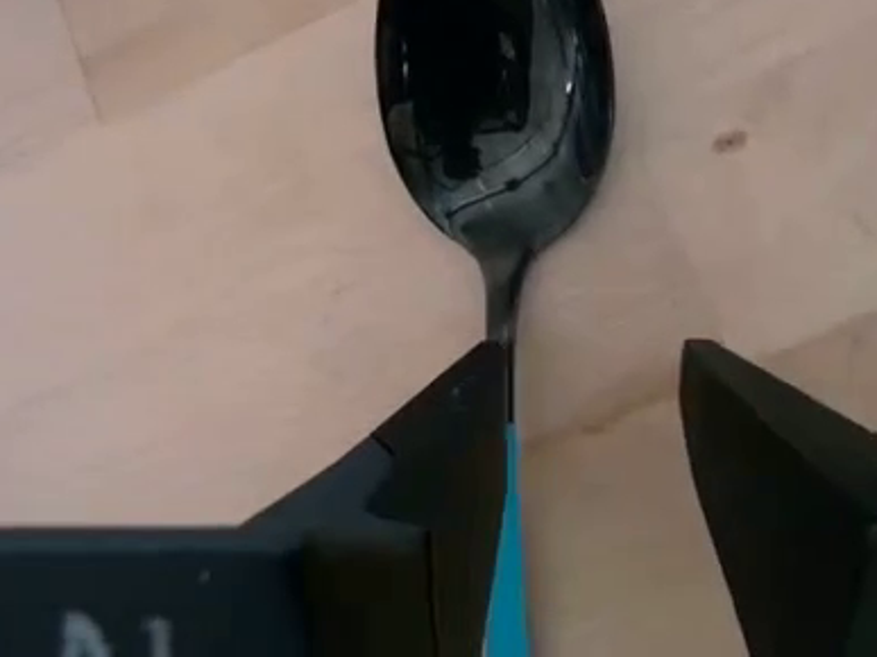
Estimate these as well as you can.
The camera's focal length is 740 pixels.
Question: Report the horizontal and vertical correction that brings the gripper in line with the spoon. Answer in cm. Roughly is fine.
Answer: Getting the TCP in line with the spoon takes 2 cm to the left and 5 cm up.

